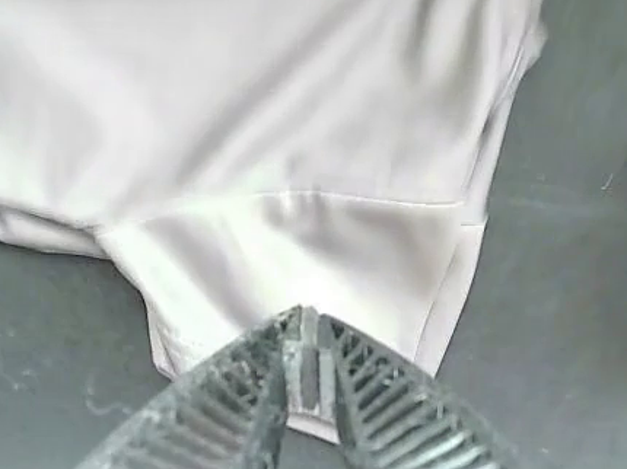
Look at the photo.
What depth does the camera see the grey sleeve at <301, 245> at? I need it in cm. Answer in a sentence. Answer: The camera's distance to the grey sleeve at <301, 245> comes out to 26.1cm.
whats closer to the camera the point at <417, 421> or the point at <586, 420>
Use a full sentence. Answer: Looking at the point at <417, 421> and the point at <586, 420>, the camera sits closer to the point at <417, 421>.
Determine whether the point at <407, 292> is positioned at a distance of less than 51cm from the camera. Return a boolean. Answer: True
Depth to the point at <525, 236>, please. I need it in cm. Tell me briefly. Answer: The camera is separated from the point at <525, 236> by 25.8cm.
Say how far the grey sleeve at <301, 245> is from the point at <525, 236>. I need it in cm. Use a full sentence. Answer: The grey sleeve at <301, 245> and the point at <525, 236> sit about 8.8cm from each other.
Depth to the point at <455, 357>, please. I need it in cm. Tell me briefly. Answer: The point at <455, 357> appears at a camera distance of 26.5cm.
